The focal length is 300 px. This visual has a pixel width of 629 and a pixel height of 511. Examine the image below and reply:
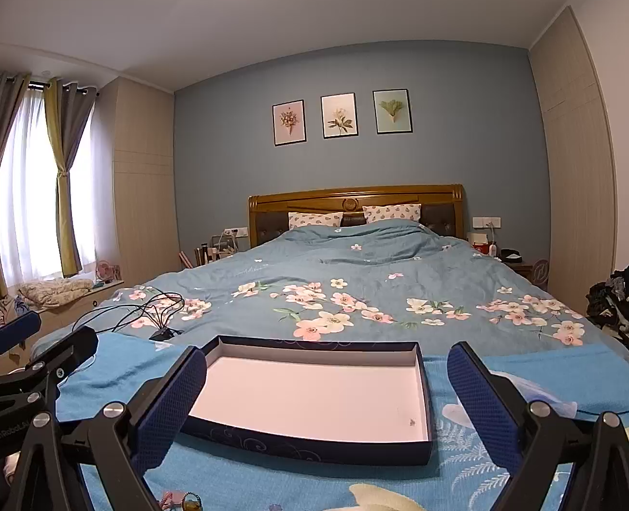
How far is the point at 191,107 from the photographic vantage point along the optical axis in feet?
8.820

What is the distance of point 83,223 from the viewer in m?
2.101

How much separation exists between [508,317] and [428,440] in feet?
2.044

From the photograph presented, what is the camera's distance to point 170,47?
5.957 feet

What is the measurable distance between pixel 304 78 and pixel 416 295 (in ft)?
7.413

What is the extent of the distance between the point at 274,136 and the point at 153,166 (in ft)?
4.109

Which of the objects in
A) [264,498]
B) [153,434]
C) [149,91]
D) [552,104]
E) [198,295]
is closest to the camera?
[153,434]

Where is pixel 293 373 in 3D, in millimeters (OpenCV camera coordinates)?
(-30, 157, 374)

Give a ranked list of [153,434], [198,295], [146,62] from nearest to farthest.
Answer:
[153,434], [198,295], [146,62]

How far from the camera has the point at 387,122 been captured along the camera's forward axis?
2.224 metres

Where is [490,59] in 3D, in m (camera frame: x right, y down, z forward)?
(1.522, -1.758, 1.853)

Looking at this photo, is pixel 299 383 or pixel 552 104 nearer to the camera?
pixel 299 383

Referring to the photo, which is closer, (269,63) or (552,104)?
(552,104)

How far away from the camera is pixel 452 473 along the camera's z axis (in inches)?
6.97

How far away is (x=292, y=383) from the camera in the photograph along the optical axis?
34.9 cm

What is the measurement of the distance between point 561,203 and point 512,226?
19.39 inches

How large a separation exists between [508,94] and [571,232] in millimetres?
1267

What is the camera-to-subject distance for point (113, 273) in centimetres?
220.8

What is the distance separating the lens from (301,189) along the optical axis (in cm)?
251.1

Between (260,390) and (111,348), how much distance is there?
1.075 ft

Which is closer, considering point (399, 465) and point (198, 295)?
point (399, 465)

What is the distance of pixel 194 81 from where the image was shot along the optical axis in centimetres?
260.2

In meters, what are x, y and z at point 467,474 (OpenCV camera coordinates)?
(0.126, 0.181, 0.172)
